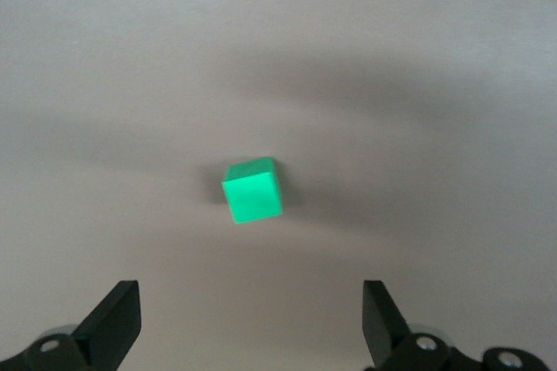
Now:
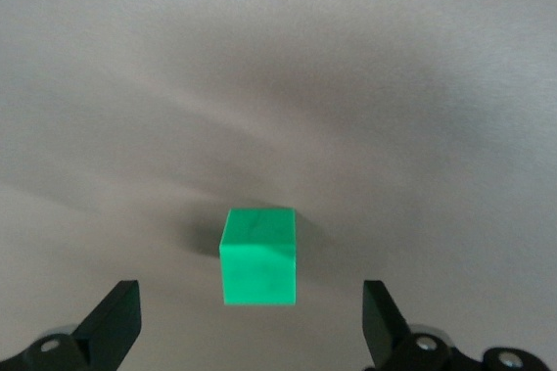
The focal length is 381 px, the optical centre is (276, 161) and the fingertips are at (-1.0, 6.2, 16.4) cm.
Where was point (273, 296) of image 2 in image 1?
[266, 211]
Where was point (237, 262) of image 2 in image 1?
[238, 191]
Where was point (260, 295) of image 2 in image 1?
[257, 212]
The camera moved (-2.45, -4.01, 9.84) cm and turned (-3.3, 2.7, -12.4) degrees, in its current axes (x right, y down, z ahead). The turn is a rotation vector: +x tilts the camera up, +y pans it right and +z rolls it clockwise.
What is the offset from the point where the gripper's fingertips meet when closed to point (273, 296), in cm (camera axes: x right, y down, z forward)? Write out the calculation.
Same point in image 1: (266, 211)
Lens distortion: small
Corrected for the turn = (266, 211) rotated by (3.3, -2.7, 12.4) degrees = (240, 184)
Parallax in y = 184 - 296 = -112 px
Pixels from centre = 184 - 161 = 23 px
Depth = (focal length * move down - pixels from centre * move ahead) / parallax = (381 * (-4.01) - 23 * 9.84) / (-112) = (-1527.81 - 226.32) / (-112) = -1754.13 / (-112) = 15.7 cm
Right of the camera = (x - centre x) * depth / focal length = (273 - 276) * 15.7 / 381 = -0.1 cm
Down from the camera = (y - centre y) * depth / focal length = (296 - 161) * 15.7 / 381 = 5.6 cm
Offset = (right, down, depth) - fingertips = (-0.1, 5.6, 15.7) - (-1.0, 6.2, 16.4) = (0.9, -0.6, -0.7) cm
Is that point where the fingertips would close? yes
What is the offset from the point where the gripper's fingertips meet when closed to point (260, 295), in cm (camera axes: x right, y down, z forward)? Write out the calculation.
Same point in image 1: (257, 212)
Lens distortion: small
Corrected for the turn = (257, 212) rotated by (3.3, -2.7, 12.4) degrees = (231, 183)
Parallax in y = 183 - 295 = -112 px
Pixels from centre = 183 - 161 = 22 px
Depth = (focal length * move down - pixels from centre * move ahead) / parallax = (381 * (-4.01) - 22 * 9.84) / (-112) = (-1527.81 - 216.48) / (-112) = -1744.29 / (-112) = 15.6 cm
Right of the camera = (x - centre x) * depth / focal length = (260 - 276) * 15.6 / 381 = -0.7 cm
Down from the camera = (y - centre y) * depth / focal length = (295 - 161) * 15.6 / 381 = 5.5 cm
Offset = (right, down, depth) - fingertips = (-0.7, 5.5, 15.6) - (-1.0, 6.2, 16.4) = (0.3, -0.7, -0.8) cm
Is that point where the fingertips would close? yes
